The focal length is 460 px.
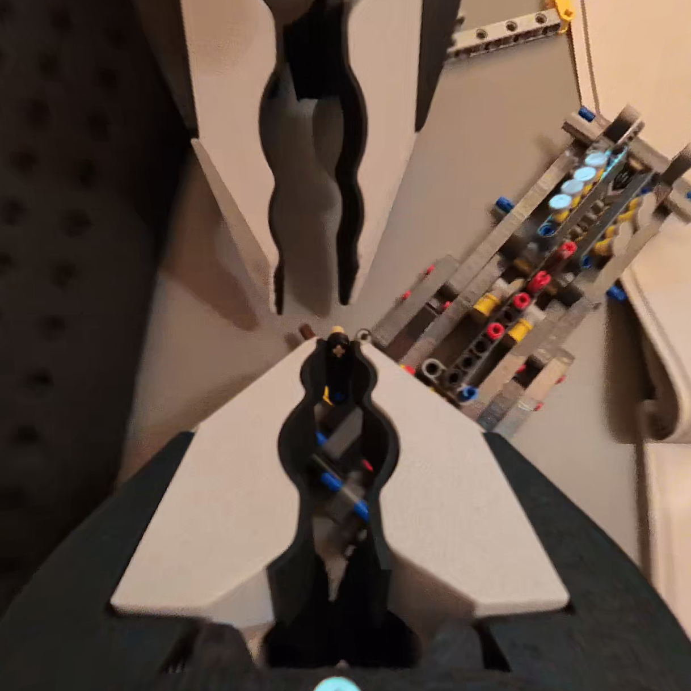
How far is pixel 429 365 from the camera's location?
180mm

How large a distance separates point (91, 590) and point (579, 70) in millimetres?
293

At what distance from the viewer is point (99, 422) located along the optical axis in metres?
0.171

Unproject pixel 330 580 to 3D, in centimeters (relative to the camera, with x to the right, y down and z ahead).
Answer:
(-0.6, 9.7, 17.7)

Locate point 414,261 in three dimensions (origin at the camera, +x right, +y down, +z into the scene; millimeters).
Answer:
(32, -36, 214)

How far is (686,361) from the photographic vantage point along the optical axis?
0.624 ft

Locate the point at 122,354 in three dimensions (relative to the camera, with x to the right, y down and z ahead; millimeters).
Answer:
(-88, 5, 180)

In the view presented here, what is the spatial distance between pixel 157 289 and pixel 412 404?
141 millimetres

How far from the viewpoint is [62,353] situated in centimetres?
17.0

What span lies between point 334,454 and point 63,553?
12.1 cm

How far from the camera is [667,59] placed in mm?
248

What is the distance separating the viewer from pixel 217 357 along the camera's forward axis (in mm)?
195

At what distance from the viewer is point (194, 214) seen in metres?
0.210

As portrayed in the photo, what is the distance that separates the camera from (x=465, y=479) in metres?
0.082

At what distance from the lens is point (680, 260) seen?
0.217m
